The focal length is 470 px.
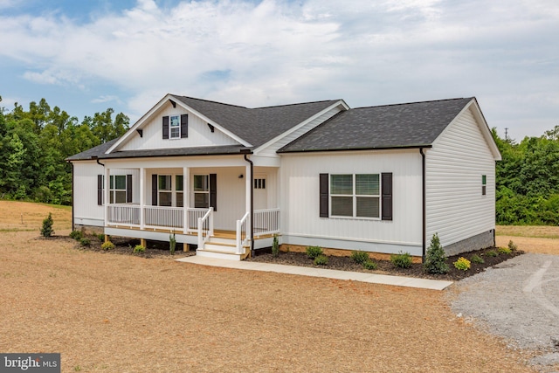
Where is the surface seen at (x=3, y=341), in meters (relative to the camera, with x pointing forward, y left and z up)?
(7.38, 4.32, -2.42)

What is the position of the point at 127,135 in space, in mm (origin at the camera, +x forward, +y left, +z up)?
(19516, 6301, 2094)

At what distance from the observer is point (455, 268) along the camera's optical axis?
44.7 feet

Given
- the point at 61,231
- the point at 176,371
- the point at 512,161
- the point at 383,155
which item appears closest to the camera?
the point at 176,371

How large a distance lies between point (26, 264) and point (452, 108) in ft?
48.4

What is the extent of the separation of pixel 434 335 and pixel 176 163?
1195 centimetres

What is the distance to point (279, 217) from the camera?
1658cm

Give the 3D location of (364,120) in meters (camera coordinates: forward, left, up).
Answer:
(17.50, -3.16, 2.46)

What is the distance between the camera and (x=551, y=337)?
7477 mm

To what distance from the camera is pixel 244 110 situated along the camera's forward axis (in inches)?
816

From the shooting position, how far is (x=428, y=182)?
13.9 meters

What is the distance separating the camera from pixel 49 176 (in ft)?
168

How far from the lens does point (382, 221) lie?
14383 mm

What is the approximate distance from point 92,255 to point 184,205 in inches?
148

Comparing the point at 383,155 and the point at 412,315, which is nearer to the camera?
the point at 412,315

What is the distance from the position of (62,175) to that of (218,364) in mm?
50520

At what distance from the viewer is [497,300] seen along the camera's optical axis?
1010cm

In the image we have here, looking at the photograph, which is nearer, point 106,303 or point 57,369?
point 57,369

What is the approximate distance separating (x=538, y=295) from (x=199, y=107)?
12.6 meters

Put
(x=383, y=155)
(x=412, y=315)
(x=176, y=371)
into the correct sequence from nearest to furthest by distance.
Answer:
(x=176, y=371) → (x=412, y=315) → (x=383, y=155)

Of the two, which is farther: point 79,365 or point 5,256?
point 5,256

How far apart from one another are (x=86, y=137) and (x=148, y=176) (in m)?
41.1

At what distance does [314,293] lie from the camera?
423 inches
